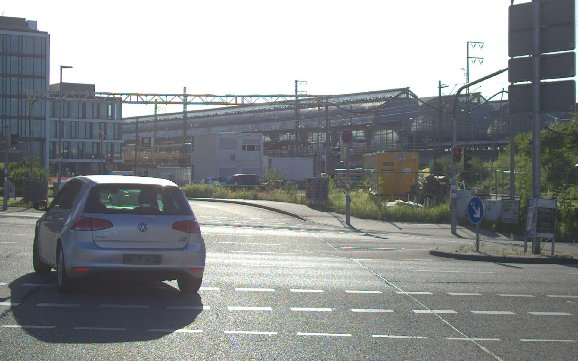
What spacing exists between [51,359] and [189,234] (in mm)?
3725

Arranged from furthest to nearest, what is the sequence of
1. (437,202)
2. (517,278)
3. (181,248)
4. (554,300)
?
(437,202)
(517,278)
(554,300)
(181,248)

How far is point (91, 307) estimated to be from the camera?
1142 centimetres

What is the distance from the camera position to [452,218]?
1652 inches

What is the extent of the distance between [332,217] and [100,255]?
31749mm

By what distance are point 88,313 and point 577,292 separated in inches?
292

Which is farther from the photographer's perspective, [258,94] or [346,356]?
[258,94]

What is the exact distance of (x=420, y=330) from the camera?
10289 mm

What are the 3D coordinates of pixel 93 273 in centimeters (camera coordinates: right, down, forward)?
(-217, 108, 1154)

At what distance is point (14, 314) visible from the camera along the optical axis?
35.6ft

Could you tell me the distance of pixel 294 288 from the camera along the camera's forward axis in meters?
13.9

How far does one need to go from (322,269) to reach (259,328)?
684 centimetres

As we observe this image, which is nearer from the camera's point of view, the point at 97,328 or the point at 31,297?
the point at 97,328

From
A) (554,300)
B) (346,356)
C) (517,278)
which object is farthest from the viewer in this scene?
(517,278)

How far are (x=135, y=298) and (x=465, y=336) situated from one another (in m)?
4.09

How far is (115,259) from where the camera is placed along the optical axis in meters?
11.5

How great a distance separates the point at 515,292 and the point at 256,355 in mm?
6820

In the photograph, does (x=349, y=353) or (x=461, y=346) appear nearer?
(x=349, y=353)

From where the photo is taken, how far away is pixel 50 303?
460 inches

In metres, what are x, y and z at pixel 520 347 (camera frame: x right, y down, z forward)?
(2.12, 1.54, 9.36)

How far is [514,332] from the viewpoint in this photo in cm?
1045

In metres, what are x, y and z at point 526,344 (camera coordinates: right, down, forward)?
(2.23, 1.55, 9.63)

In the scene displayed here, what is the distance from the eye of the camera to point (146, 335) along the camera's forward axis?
31.2 ft
